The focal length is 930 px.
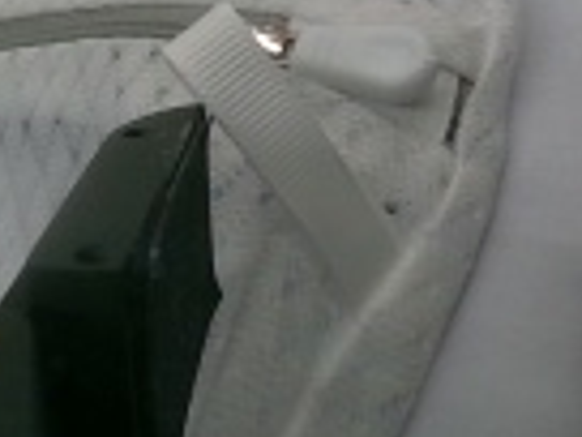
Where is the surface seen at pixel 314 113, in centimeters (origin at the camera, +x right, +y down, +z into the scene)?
(0.3, -1.2, 10.9)

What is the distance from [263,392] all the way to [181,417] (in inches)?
0.64

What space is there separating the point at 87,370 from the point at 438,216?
0.156ft

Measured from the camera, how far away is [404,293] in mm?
97

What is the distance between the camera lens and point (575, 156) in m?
0.126

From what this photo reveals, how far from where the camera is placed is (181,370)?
82 mm

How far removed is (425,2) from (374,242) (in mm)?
49

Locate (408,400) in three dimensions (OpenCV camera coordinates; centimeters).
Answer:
(1.3, 2.0, 10.2)

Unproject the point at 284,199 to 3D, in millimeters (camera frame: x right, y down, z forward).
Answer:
(0, -2, 100)

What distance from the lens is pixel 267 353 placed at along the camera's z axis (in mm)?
97

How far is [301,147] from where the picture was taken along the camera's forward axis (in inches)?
3.99

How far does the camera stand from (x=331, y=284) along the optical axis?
99mm

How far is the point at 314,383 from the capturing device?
0.312ft

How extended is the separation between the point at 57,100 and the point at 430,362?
0.067 metres

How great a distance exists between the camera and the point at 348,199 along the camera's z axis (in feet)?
0.327

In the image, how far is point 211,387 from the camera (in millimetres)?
98

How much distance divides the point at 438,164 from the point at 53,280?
5.4cm
